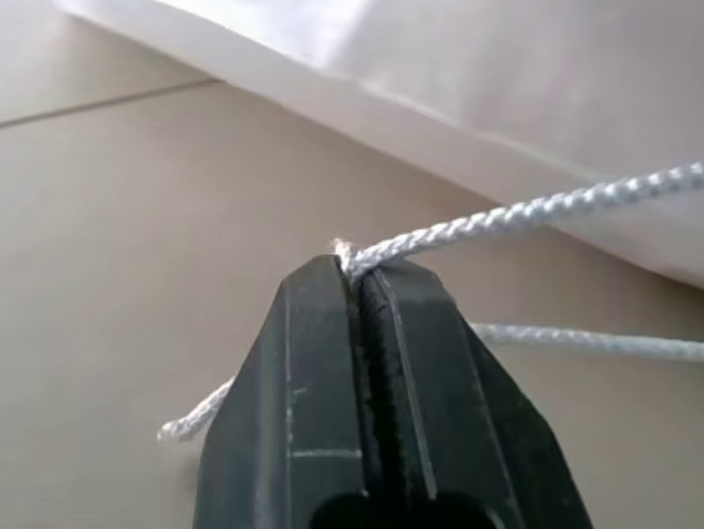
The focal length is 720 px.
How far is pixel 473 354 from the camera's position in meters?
0.072

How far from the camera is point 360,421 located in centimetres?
6.3

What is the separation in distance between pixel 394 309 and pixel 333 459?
21 mm

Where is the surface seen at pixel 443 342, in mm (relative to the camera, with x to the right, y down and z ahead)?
(9, 8, 72)

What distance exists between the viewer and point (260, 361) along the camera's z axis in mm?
72

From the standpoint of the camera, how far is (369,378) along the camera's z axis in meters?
0.072

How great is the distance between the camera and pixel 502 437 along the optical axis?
65 mm

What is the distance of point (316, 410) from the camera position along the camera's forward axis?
0.209 feet

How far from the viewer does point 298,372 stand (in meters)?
0.068

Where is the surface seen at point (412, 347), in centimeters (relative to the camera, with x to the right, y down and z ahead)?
(0.6, 0.8, 7.1)

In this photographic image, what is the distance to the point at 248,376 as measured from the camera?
0.071 m

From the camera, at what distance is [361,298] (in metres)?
0.085

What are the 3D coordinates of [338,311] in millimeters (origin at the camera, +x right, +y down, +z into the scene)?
(-2, 5, 77)
